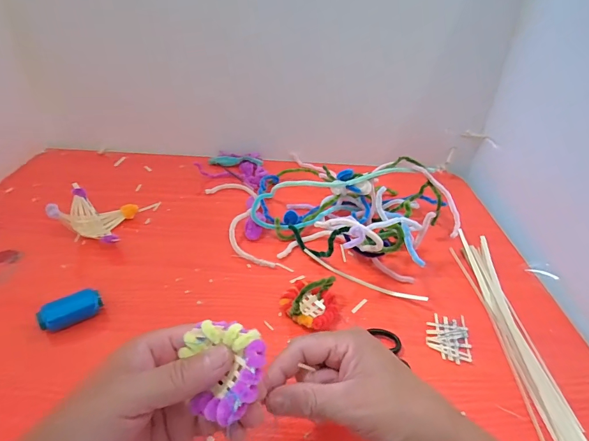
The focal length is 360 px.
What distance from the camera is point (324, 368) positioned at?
0.261 metres

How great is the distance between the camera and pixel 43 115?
61.6cm

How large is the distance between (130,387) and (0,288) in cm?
31.5

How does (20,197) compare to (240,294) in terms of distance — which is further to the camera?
(20,197)

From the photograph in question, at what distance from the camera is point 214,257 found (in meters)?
0.451

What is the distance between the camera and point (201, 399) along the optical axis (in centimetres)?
20.6

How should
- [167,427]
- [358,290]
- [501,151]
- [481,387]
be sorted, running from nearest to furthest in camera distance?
[167,427]
[481,387]
[358,290]
[501,151]

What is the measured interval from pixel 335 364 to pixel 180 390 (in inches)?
4.31

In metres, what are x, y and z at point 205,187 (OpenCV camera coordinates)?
(-0.141, -0.053, 0.579)

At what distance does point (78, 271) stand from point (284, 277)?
239mm

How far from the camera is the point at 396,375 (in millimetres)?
240

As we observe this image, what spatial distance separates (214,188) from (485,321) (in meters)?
0.409

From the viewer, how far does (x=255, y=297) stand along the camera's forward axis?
412 millimetres

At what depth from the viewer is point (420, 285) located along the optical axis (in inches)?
17.22

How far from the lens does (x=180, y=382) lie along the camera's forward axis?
19.5cm

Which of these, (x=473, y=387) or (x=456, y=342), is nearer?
(x=473, y=387)

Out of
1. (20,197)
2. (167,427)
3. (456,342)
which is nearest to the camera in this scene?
(167,427)

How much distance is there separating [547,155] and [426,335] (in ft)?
0.990

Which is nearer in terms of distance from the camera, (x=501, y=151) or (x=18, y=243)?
(x=18, y=243)

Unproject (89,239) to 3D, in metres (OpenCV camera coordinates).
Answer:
(-0.255, 0.024, 0.458)

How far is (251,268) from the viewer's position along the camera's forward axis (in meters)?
0.444

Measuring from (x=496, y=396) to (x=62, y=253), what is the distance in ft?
1.623

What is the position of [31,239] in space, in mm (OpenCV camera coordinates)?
(-326, 24, 457)
